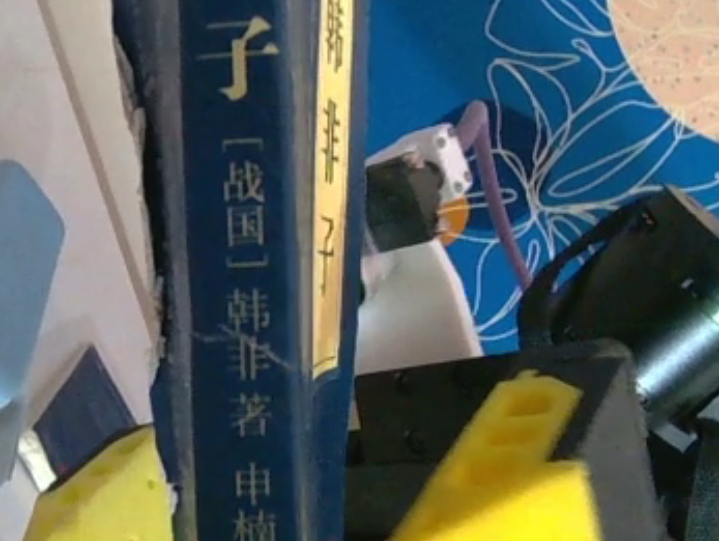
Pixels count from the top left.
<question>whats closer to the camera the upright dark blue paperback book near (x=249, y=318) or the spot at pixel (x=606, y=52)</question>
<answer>the upright dark blue paperback book near (x=249, y=318)</answer>
